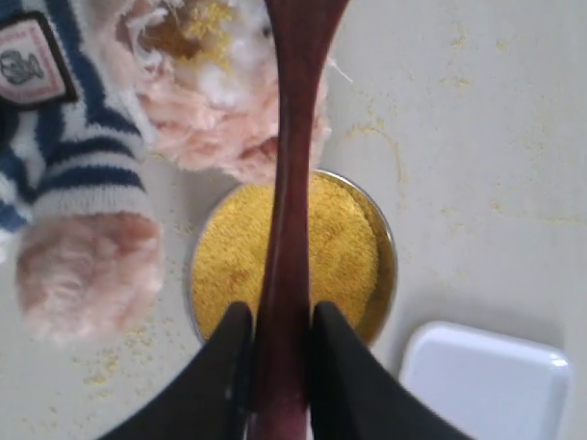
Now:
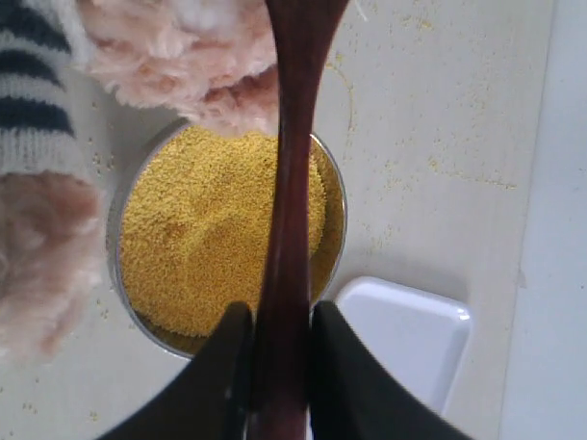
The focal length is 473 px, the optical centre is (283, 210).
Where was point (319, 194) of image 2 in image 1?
[369, 237]
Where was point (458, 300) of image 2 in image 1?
[551, 345]
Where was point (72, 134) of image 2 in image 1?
[143, 190]
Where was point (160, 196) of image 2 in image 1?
[225, 248]
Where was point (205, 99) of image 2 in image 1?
[241, 157]
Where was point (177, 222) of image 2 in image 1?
[241, 269]
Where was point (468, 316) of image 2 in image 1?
[565, 362]
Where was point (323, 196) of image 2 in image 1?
[373, 239]
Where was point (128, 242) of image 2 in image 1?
[200, 286]
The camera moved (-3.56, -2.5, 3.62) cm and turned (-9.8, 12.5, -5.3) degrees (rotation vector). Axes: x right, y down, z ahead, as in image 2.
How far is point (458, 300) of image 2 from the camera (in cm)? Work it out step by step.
In image 1: (551, 345)
Lens distortion: small
Without the rotation = (551, 345) rotated by (9.8, -12.5, 5.3) degrees = (413, 270)
Parallax in x = 413 - 458 = -45 px
Pixels from centre = 413 - 283 = 130 px
Depth = (focal length · move right - pixels from centre · move ahead) / parallax = (473 · (-3.56) - 130 · 3.62) / (-45) = (-1683.88 - 470.6) / (-45) = -2154.48 / (-45) = 47.9 cm
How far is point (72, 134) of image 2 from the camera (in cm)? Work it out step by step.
In image 1: (143, 190)
Lens distortion: small
Without the rotation = (143, 190) rotated by (9.8, -12.5, 5.3) degrees = (22, 81)
Parallax in y = 81 - 134 = -53 px
Pixels from centre = 81 - 210 = -129 px
Depth = (focal length · move down - pixels from centre · move ahead) / parallax = (473 · (-2.5) - (-129) · 3.62) / (-53) = (-1182.5 - (-466.98)) / (-53) = -715.52 / (-53) = 13.5 cm
